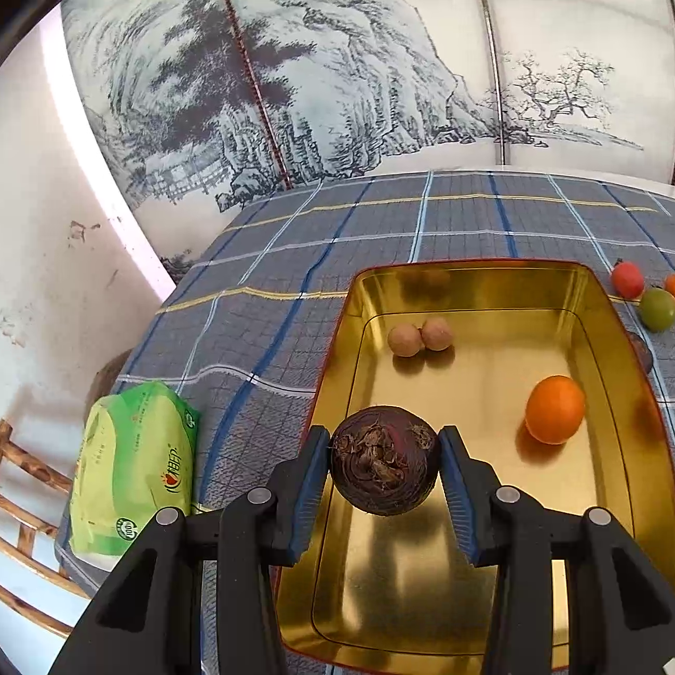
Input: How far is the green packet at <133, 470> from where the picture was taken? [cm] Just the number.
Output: 14.0
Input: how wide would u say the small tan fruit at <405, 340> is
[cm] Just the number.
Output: 2.2
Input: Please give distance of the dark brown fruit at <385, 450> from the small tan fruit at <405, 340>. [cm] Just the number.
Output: 11.8
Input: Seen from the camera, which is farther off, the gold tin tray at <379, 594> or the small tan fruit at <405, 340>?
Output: small tan fruit
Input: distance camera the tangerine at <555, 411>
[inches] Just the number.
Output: 5.8
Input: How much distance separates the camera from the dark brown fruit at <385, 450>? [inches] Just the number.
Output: 4.1
